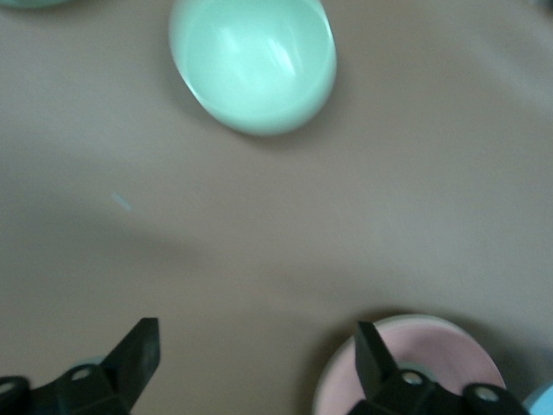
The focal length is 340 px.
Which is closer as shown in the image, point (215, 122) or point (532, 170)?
point (215, 122)

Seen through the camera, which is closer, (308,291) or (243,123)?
(243,123)

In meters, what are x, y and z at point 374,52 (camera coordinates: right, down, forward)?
(0.102, -0.161, 0.350)

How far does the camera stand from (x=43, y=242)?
32.6cm

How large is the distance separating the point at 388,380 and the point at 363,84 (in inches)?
12.17

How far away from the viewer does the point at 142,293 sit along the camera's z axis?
13.16 inches

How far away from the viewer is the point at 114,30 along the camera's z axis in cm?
33.0

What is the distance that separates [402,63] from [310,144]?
130 mm

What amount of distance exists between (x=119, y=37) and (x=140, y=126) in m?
0.09

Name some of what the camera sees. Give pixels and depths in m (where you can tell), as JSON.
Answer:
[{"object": "green bowl", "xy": [252, 59], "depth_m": 0.328}, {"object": "pale pink plate", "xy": [424, 365]}]

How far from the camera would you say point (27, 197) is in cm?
32.5

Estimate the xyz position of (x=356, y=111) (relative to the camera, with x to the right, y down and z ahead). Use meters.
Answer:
(0.083, -0.099, 0.349)

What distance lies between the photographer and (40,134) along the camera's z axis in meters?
0.33

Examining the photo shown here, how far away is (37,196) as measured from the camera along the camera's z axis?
12.82 inches

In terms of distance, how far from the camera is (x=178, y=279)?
1.106 feet

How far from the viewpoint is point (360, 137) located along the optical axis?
350 mm

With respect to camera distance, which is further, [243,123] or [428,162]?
[428,162]

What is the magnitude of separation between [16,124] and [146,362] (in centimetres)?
30.5
